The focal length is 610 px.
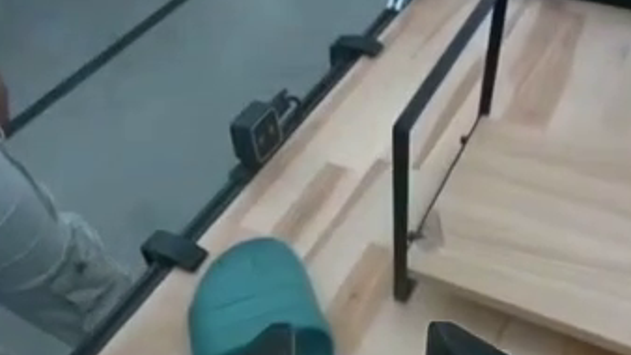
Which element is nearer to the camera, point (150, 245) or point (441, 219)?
point (441, 219)

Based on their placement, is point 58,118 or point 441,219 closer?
point 441,219

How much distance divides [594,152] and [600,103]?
13.8 centimetres

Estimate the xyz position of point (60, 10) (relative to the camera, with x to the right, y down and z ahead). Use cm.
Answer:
(-106.8, -69.4, 258.6)

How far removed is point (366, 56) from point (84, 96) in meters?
1.64

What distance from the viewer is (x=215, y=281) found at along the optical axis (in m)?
0.47

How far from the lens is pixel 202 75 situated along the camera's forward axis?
2.17 metres

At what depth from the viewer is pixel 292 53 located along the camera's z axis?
2.24m

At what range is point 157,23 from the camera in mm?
2451

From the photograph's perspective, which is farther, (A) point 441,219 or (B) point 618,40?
(B) point 618,40

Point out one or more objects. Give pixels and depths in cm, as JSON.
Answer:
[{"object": "table", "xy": [144, 340], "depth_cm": 48.6}, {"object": "teal slide", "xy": [258, 296], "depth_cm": 43.9}]

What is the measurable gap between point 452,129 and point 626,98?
190mm

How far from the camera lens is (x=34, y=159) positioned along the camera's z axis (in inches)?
75.05

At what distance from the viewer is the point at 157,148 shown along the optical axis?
6.237 feet

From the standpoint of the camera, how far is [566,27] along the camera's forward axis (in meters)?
0.76

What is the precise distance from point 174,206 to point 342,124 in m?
1.15

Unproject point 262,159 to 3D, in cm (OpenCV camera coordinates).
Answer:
(-5.4, -1.7, 61.4)

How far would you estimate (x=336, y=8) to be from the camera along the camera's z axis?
244.3 cm
